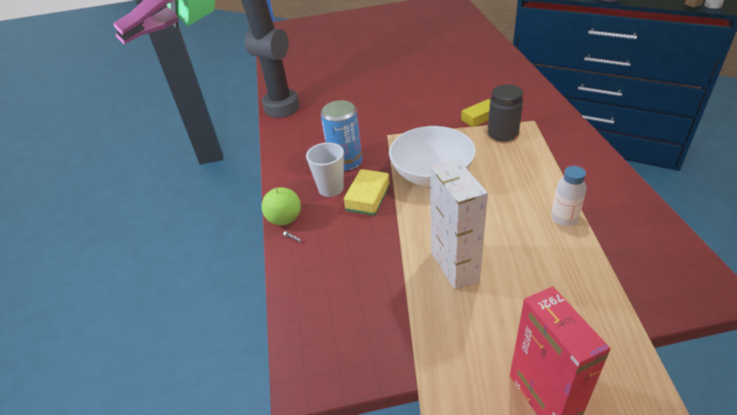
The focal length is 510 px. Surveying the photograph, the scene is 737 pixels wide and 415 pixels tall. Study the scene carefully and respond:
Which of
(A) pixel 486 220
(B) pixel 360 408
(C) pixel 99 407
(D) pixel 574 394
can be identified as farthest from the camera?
(C) pixel 99 407

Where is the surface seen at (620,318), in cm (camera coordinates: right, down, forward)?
(34.1, 15.0, 68.3)

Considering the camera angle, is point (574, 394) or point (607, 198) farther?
point (607, 198)

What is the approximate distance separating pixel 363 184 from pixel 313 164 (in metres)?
0.095

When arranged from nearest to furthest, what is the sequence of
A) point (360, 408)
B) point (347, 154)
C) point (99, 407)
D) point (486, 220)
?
1. point (360, 408)
2. point (486, 220)
3. point (347, 154)
4. point (99, 407)

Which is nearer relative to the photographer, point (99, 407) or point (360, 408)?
point (360, 408)

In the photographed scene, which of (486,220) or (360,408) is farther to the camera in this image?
(486,220)

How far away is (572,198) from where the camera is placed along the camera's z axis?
0.779m

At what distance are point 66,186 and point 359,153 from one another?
215.8 cm

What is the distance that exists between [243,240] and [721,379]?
173.8 cm

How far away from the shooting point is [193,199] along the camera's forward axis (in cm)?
235.8

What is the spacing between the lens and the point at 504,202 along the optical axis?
87.3 cm

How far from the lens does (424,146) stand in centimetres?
97.9

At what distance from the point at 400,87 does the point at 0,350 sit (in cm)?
172.2

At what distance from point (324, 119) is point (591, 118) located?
1670 millimetres

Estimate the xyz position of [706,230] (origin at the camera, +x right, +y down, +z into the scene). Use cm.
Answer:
(129.3, 9.0, 193.5)

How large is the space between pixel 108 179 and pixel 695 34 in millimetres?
2617

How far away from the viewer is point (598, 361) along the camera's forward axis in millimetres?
487

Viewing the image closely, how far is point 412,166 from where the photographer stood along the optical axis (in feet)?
3.153

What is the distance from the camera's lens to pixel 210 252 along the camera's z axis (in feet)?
6.854

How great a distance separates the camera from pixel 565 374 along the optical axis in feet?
1.642

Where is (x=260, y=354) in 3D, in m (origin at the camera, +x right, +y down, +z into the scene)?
(-0.365, 0.496, 1.706)

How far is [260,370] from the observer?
1661mm
